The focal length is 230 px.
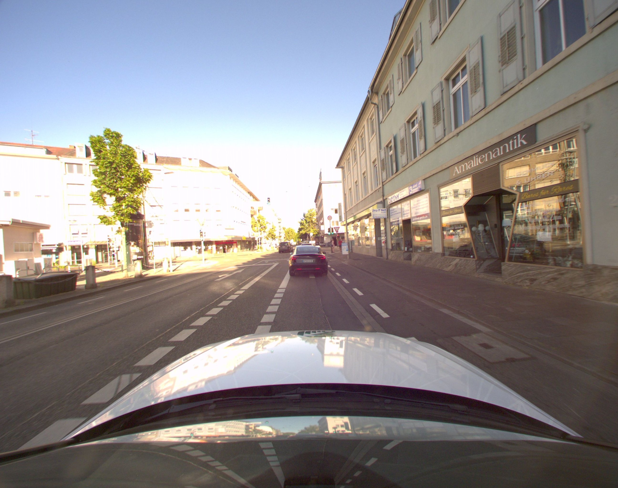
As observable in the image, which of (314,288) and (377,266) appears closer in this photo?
(314,288)

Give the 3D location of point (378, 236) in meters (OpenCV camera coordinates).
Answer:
(4.90, -0.47, 17.47)

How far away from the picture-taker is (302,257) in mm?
10235

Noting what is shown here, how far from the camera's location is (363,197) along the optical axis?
20.3m

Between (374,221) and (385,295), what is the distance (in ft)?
39.0

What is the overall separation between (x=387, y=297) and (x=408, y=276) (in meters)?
2.90

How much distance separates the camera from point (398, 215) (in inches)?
520

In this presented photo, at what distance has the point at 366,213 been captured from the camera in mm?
17776

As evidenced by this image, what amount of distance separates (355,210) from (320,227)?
49.3 m

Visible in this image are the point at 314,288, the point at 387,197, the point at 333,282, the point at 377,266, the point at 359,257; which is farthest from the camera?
the point at 359,257

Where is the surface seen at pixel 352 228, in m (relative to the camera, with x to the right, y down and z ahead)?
(4.22, -1.48, 24.55)

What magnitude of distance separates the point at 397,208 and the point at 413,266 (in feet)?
11.9

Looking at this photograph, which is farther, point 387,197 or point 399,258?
point 387,197

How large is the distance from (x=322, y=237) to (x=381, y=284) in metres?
59.1

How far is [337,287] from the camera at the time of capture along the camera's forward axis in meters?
8.14

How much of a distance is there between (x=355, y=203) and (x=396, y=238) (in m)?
9.39

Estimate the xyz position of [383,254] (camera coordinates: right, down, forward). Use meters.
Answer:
(4.85, 0.81, 15.93)

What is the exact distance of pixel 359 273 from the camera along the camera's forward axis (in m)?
10.5

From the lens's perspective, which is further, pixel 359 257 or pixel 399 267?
pixel 359 257

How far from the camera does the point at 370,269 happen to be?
1115 cm

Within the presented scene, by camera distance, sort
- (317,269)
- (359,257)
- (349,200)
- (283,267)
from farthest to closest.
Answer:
(349,200) → (359,257) → (283,267) → (317,269)

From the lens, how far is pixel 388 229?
14847 mm

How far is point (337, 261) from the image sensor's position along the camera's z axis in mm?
17503
